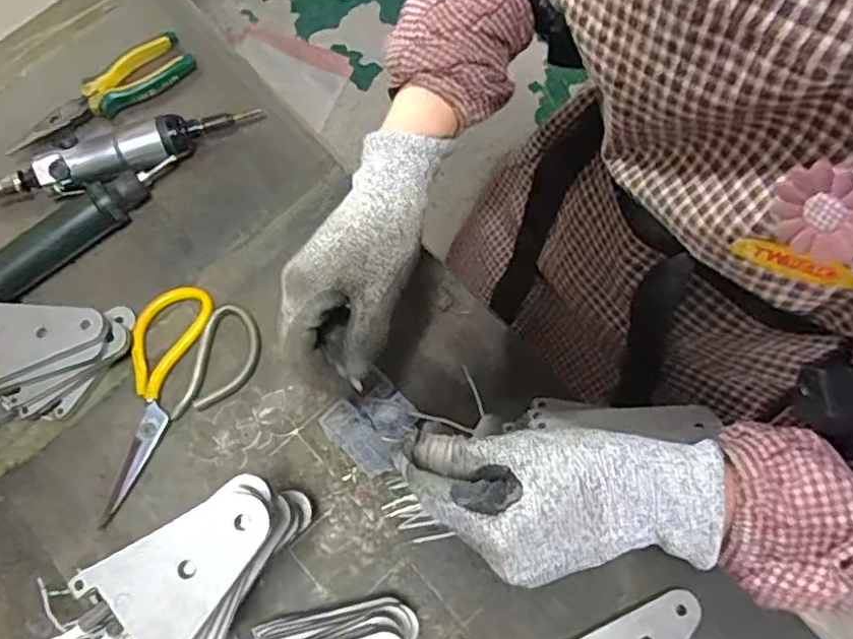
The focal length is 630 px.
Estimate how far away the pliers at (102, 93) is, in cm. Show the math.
Edge pixels: (8, 154), (188, 53)
Real size across the view ≈ 20.4 cm
Size in the image = √((188 - 8)² + (154 - 53)²) = 206 px
Distance from the camera = focal length × real size / size in the image = 630 × 20.4 / 206 = 62.4 cm
